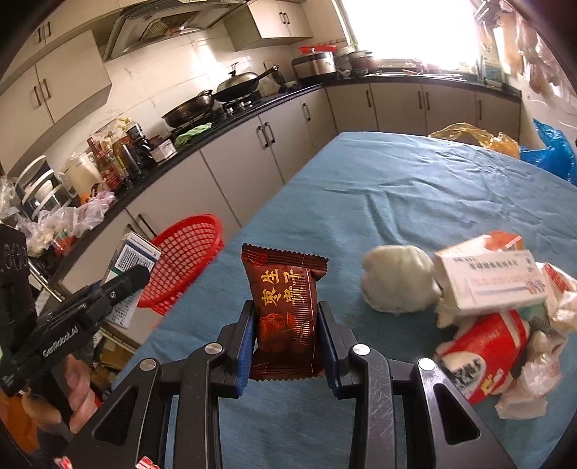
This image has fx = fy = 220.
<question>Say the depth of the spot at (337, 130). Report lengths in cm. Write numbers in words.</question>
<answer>One hundred fifty-six centimetres</answer>
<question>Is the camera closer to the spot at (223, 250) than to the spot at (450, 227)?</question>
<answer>No</answer>
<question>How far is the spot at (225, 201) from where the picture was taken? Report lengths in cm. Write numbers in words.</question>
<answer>One hundred one centimetres</answer>
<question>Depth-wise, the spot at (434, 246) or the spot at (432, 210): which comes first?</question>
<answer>The spot at (434, 246)</answer>
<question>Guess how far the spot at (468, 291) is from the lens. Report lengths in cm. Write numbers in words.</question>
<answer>Eleven centimetres</answer>
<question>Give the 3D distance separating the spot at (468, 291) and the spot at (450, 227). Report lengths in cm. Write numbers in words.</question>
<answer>Fourteen centimetres</answer>
